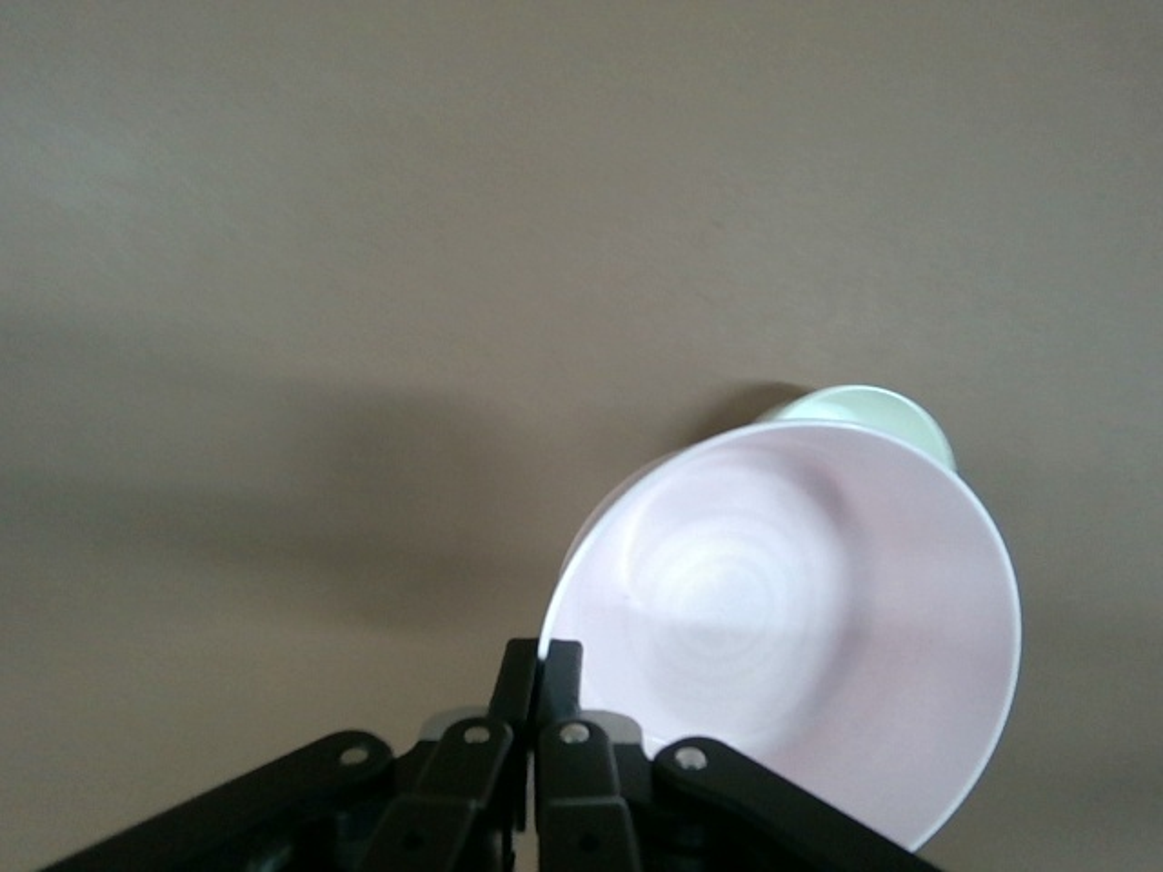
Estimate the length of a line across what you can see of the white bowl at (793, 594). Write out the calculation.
Actual size ≈ 11.2 cm
Opposite edges: (589, 529), (1014, 683)
Size in the image = √((1014 - 589)² + (683 - 529)²) = 452 px
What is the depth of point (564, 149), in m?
0.343
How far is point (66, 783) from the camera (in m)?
0.356
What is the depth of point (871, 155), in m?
0.366
